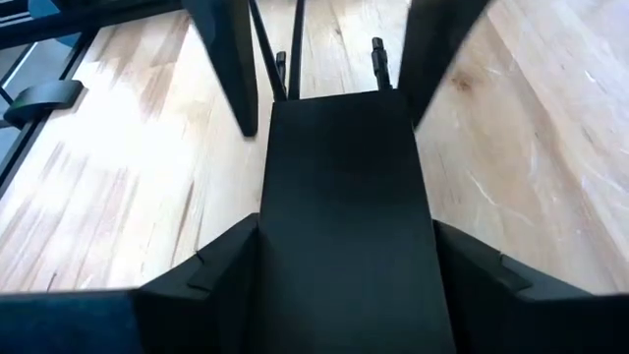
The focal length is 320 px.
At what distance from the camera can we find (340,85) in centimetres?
18.2

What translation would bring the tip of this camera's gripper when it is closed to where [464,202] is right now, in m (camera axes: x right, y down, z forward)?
(0.052, -0.007, 0.022)

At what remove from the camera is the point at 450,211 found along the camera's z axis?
130 millimetres

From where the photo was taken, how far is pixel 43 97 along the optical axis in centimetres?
22.6

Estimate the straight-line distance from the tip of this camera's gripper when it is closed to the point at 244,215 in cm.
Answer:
5.8

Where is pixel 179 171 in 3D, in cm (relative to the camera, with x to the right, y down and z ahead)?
(-7.2, -0.2, 17.0)

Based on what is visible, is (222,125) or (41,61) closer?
(222,125)

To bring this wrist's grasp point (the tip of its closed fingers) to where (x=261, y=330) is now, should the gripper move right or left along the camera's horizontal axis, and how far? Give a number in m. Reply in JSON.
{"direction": "left", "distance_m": 0.022}

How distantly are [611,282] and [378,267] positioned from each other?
9.2 centimetres

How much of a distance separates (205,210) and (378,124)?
3.80 inches

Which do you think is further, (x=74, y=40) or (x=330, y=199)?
(x=74, y=40)

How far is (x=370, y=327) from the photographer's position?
0.230 ft

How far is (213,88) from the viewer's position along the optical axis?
0.20m

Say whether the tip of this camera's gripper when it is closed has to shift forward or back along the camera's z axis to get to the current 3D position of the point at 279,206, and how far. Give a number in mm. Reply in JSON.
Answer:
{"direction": "back", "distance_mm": 21}

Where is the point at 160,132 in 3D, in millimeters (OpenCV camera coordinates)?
(-91, -26, 190)

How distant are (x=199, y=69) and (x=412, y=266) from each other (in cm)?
19.7

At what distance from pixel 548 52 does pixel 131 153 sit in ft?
0.78

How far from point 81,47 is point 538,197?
337 mm

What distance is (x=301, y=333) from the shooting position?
7.1cm

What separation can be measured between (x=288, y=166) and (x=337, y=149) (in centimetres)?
1.5

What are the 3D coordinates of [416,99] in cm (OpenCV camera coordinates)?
(3.7, -2.7, 11.3)

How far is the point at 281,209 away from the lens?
3.44 inches

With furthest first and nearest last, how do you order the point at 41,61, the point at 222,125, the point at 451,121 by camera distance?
the point at 41,61, the point at 222,125, the point at 451,121

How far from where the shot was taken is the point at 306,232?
0.273 ft

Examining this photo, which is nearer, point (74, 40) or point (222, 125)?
point (222, 125)

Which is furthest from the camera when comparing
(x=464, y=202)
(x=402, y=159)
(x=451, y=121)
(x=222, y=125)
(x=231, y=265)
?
(x=222, y=125)

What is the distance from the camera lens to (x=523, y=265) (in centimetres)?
7.1
